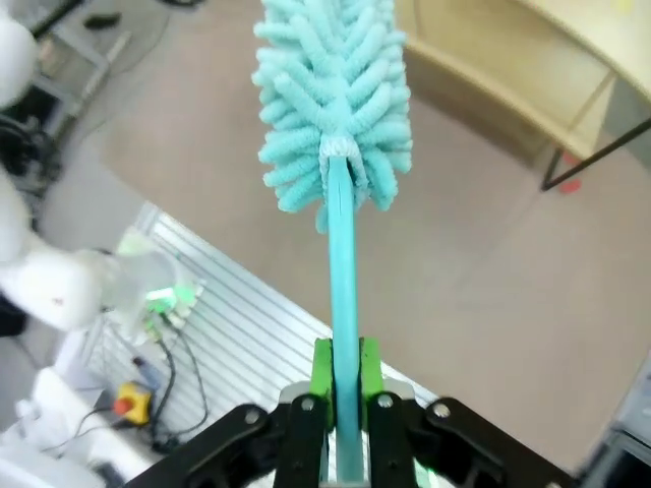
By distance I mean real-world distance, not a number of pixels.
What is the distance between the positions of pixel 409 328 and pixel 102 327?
742mm

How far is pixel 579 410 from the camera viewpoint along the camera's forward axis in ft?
1.720

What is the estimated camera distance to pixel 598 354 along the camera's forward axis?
52.6 centimetres

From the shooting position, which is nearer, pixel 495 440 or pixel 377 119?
pixel 495 440

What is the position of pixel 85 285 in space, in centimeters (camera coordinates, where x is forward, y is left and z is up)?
(44.3, 33.8, -4.6)

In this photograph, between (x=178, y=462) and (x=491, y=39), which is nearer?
(x=178, y=462)

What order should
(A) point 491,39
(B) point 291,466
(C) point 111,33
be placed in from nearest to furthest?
(B) point 291,466 < (A) point 491,39 < (C) point 111,33

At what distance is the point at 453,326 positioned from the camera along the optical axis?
569 mm

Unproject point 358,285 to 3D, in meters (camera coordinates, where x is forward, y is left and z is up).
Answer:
(0.594, -0.056, -0.053)

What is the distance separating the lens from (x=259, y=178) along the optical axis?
62.5 cm

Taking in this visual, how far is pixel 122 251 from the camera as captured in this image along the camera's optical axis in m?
0.784

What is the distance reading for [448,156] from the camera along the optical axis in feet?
1.917

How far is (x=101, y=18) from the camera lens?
1772mm

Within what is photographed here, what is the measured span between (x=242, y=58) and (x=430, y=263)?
1.731 ft

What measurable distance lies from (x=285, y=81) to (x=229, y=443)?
115mm

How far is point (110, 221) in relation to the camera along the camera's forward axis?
1633 mm

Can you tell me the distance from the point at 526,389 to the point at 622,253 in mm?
317

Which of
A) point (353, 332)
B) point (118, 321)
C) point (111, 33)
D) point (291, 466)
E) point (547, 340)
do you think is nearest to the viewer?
point (291, 466)

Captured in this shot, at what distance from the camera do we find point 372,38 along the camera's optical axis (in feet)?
0.398

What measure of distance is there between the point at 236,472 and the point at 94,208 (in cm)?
198.4

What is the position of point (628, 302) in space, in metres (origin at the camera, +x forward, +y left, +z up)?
(0.522, -0.581, -0.095)

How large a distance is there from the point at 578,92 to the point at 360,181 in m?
0.493

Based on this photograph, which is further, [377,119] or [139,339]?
[139,339]
